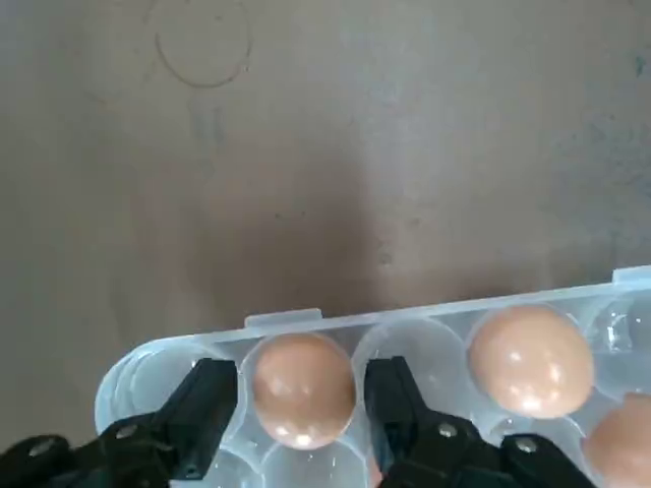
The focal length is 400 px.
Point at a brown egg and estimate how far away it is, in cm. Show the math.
Position in the image: (530, 358)
Edge pixels: (497, 402), (571, 323)
Apparent span = sqrt((571 - 497)^2 + (402 - 323)^2) = 108 px
True span: about 4.1 cm
Depth = focal length * true span / apparent span = 400 * 4.1 / 108 = 15.2 cm
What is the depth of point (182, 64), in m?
0.172
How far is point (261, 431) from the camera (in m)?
0.175
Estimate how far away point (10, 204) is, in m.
0.183
